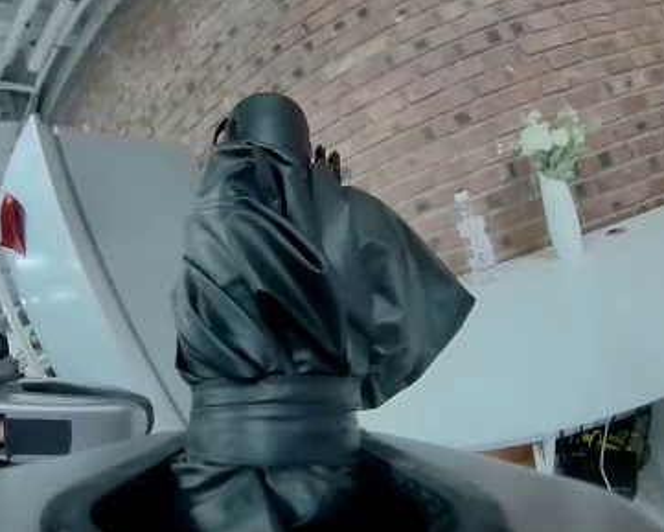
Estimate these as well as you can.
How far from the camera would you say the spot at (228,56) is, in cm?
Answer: 80.9 centimetres
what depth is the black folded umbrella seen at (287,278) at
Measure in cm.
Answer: 7.4 centimetres
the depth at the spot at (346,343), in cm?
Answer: 7.8 centimetres
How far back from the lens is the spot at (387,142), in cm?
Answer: 77.2 centimetres
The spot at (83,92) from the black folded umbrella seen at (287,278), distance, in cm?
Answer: 182.5 centimetres
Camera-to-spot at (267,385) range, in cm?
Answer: 6.7 centimetres
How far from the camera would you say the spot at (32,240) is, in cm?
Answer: 41.7 centimetres
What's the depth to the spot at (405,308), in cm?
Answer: 9.5 centimetres
